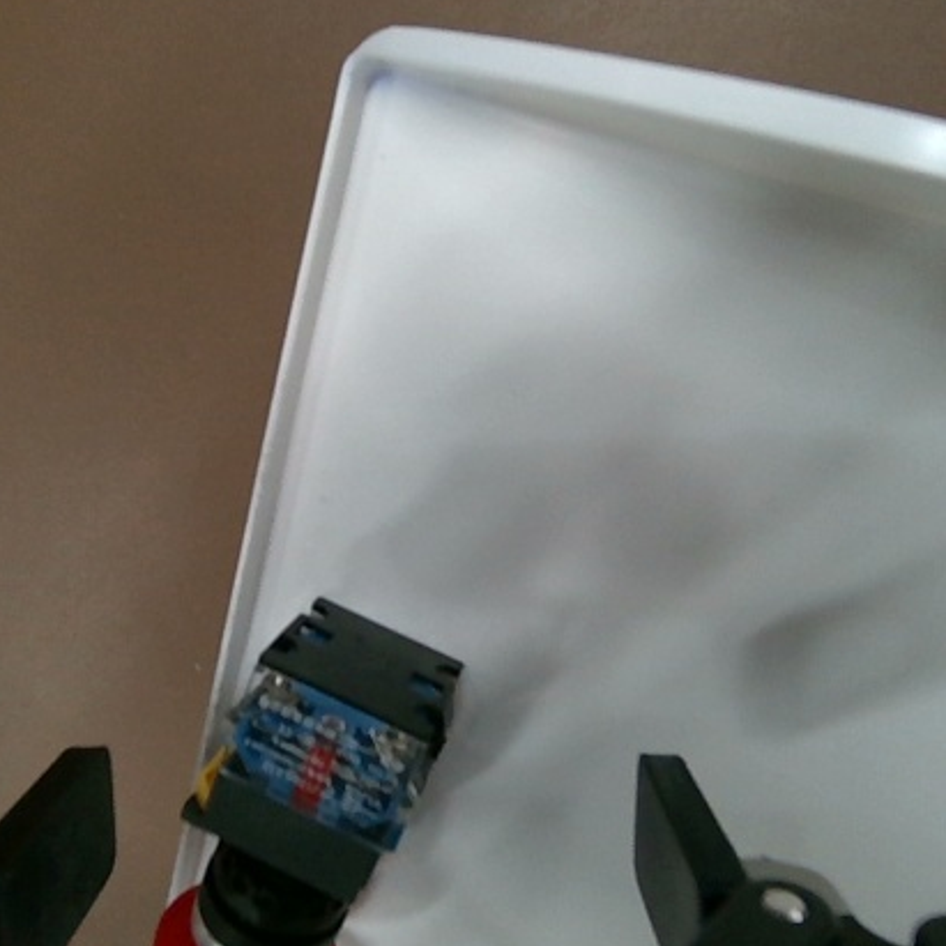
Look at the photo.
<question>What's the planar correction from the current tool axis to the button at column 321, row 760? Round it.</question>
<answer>left by 1 centimetre, then up by 1 centimetre</answer>
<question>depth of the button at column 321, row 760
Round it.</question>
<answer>roughly 16 centimetres</answer>
